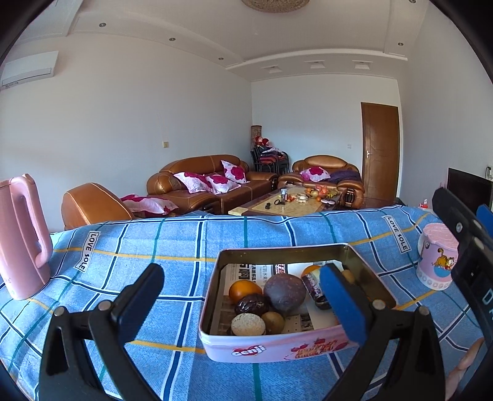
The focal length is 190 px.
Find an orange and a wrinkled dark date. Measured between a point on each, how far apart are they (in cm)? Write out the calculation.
Orange: at (244, 290), depth: about 20.9 cm
Wrinkled dark date: at (251, 303), depth: about 17.9 cm
Gap in the image plane: about 0.7 cm
Depth gap = 20.9 - 17.9 = 3.0 cm
Total distance = sqrt(gap in the image plane^2 + depth gap^2) = sqrt(0.7^2 + 3.0^2) = 3.1 cm
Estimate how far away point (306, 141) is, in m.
3.864
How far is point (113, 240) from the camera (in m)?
0.298
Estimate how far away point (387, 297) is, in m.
0.143
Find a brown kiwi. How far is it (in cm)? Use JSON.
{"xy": [272, 322], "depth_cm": 16.8}
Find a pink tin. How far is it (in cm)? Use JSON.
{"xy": [277, 348], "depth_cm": 12.9}
